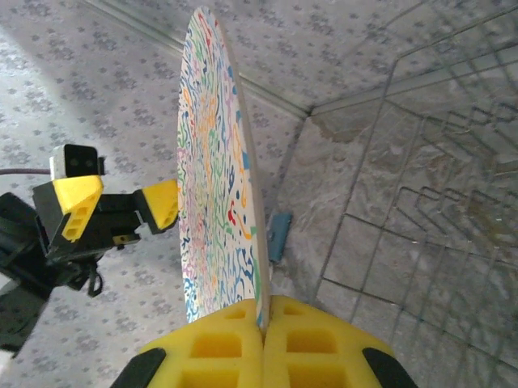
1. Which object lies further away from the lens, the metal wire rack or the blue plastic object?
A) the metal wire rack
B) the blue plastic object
B)
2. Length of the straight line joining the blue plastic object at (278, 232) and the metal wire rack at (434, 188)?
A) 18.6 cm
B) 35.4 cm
B)
